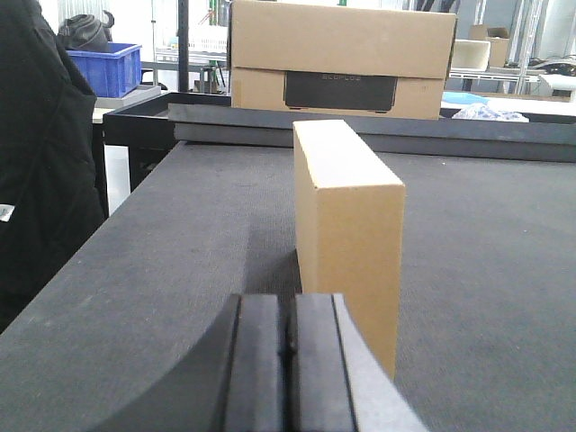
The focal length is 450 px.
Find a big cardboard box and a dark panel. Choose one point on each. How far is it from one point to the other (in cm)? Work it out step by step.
Big cardboard box: pixel (342, 41), depth ≈ 89.2 cm
Dark panel: pixel (339, 92), depth ≈ 93.3 cm
Difference in the image plane ≈ 9.0 cm
Depth difference = 93.3 - 89.2 = 4.1 cm
Straight-line distance = sqrt(difference in the image plane^2 + depth difference^2) = sqrt(9.0^2 + 4.1^2) = 9.9 cm
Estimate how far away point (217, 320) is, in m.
0.10
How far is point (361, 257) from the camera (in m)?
0.25
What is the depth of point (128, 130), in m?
0.97
